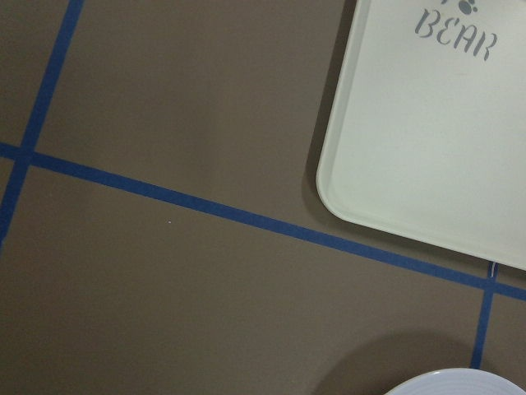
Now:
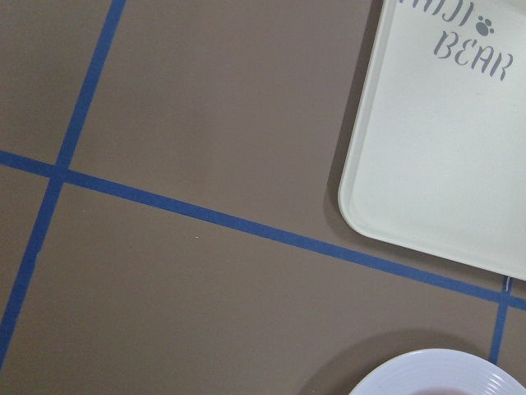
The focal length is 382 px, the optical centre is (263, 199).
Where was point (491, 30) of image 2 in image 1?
[475, 9]
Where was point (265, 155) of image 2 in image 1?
[240, 137]
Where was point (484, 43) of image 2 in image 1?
[467, 22]
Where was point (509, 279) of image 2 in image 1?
[494, 265]
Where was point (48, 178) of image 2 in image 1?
[13, 161]
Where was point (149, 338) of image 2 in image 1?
[120, 327]
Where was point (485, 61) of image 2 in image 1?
[468, 40]
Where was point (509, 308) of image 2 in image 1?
[494, 295]
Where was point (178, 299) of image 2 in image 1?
[150, 286]
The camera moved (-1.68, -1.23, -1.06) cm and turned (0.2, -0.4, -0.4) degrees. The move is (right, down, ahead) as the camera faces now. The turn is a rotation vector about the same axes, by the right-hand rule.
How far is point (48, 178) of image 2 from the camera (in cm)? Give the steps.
In image 1: (13, 161)
Lens distortion: small
Without the rotation = (13, 161) rotated by (-0.2, 0.4, 0.4) degrees = (17, 161)
Parallax in x = 17 - 48 = -31 px
Pixels from centre = 17 - 263 = -246 px
Depth = (focal length * move right - pixels from centre * move ahead) / parallax = (382 * (-1.68) - (-246) * (-1.06)) / (-31) = (-641.76 - 260.76) / (-31) = -902.52 / (-31) = 29.1 cm
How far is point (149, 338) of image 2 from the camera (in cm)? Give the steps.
In image 1: (120, 327)
Lens distortion: small
Without the rotation = (120, 327) rotated by (-0.2, 0.4, 0.4) degrees = (122, 327)
Parallax in x = 122 - 149 = -27 px
Pixels from centre = 122 - 263 = -141 px
Depth = (focal length * move right - pixels from centre * move ahead) / parallax = (382 * (-1.68) - (-141) * (-1.06)) / (-27) = (-641.76 - 149.46) / (-27) = -791.22 / (-27) = 29.3 cm
